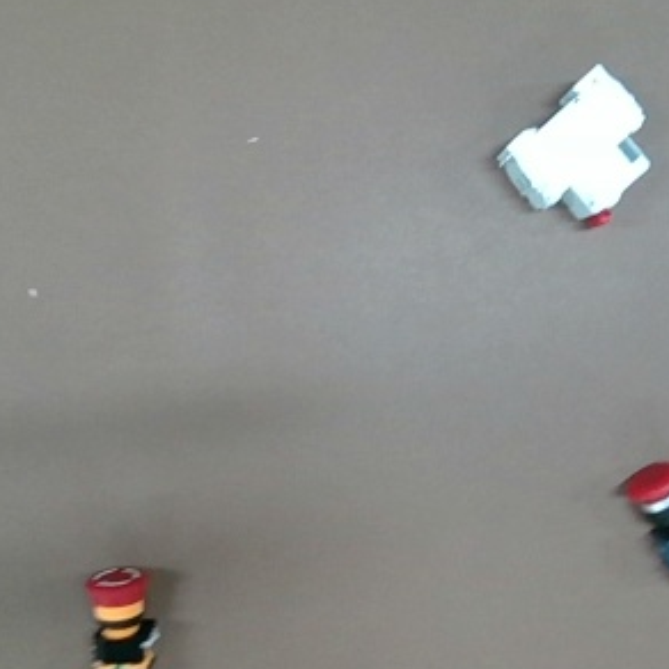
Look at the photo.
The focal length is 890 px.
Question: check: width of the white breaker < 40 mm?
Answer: no

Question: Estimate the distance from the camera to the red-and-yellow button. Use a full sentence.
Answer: Seen from the camera, the red-and-yellow button lies at a depth of 549 mm.

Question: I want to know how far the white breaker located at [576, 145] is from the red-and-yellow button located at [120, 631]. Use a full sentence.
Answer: The actual distance between the white breaker and the red-and-yellow button is close to 403 mm.

